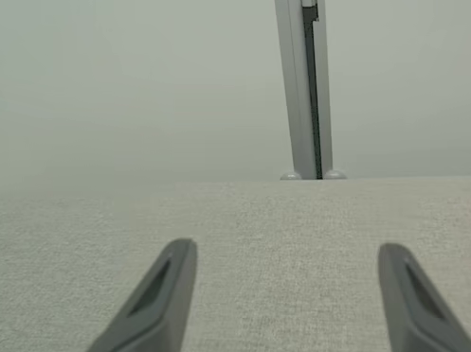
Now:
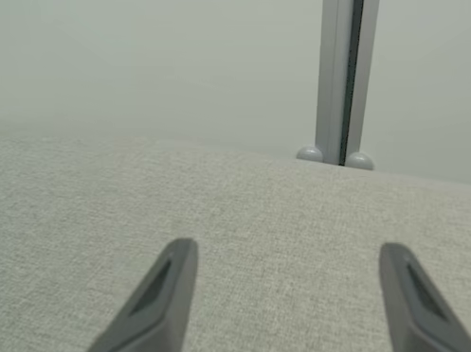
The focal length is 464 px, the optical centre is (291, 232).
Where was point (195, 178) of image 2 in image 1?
[209, 205]
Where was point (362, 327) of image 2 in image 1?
[356, 278]
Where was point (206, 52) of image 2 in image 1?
[187, 107]
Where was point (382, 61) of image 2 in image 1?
[338, 91]
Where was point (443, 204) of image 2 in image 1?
[403, 192]
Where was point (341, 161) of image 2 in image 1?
[319, 178]
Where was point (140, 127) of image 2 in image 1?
[137, 180]
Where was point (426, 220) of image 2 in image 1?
[392, 204]
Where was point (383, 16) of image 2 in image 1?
[332, 54]
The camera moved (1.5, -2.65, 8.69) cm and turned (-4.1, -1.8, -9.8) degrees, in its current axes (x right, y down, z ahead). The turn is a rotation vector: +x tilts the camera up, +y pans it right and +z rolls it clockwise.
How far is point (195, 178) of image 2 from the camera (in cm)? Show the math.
In image 1: (209, 205)
Lens distortion: small
Without the rotation = (209, 205) rotated by (4.1, 1.8, 9.8) degrees = (232, 159)
Parallax in x = 232 − 195 = 37 px
Pixels from centre = 232 − 291 = -59 px
Depth = (focal length × move right − pixels from centre × move ahead) / parallax = (464 × 1.5 − (-59) × 8.69) / 37 = (696 − (-512.71)) / 37 = 1208.71 / 37 = 32.7 cm
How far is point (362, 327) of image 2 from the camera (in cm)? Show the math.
In image 1: (356, 278)
Lens distortion: small
Without the rotation = (356, 278) rotated by (4.1, 1.8, 9.8) degrees = (365, 257)
Parallax in y = 257 − 327 = -70 px
Pixels from centre = 257 − 232 = 25 px
Depth = (focal length × move down − pixels from centre × move ahead) / parallax = (464 × (-2.65) − 25 × 8.69) / (-70) = (-1229.6 − 217.25) / (-70) = -1446.85 / (-70) = 20.7 cm
